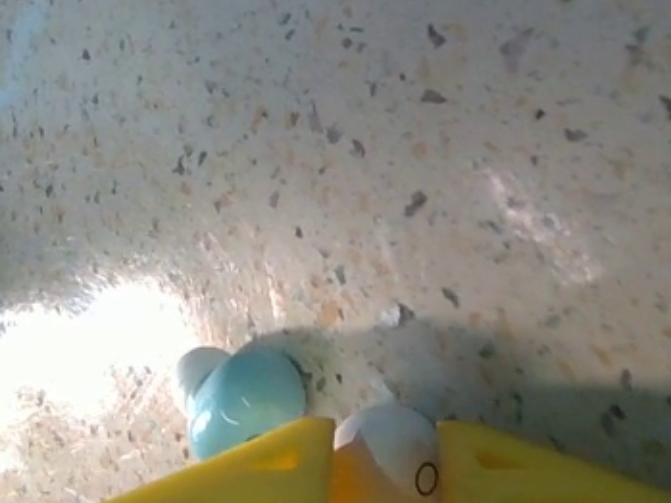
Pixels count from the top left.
Estimate how far from the lens the tabletop seen at (x=50, y=367) is. [centimetres]
Answer:
18.4
What's the camera depth reading for the spot at (x=579, y=12) (centimetres)?
Answer:
7.9
Need the farther of the spot at (x=279, y=179) and the spot at (x=518, y=8) from the camera.
Answer:
spot at (x=279, y=179)
distance from camera to the spot at (x=448, y=455) (centimetres)?
Answer:
8.1
